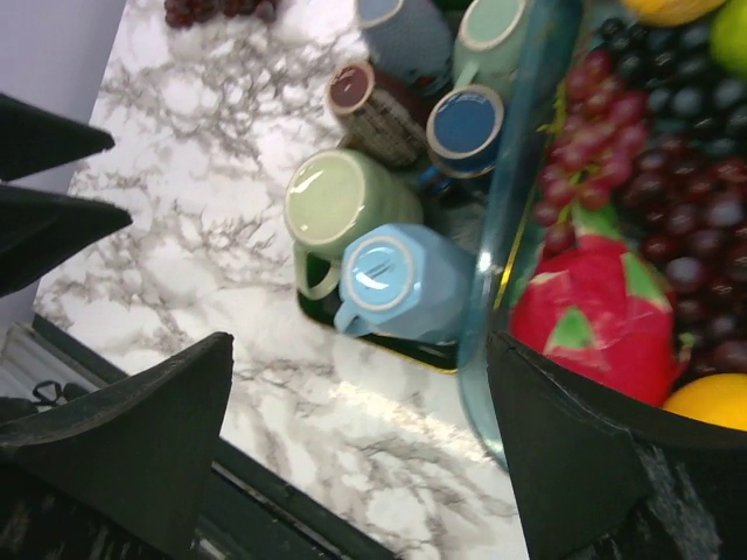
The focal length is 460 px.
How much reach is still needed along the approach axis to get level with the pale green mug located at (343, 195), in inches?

7.1

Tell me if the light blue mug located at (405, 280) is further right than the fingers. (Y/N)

Y

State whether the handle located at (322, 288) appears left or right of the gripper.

left

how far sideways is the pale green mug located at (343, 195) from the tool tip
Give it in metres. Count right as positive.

-0.016

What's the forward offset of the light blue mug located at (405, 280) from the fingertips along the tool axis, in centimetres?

9.5

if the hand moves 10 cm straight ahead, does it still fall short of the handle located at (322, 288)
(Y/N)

Y

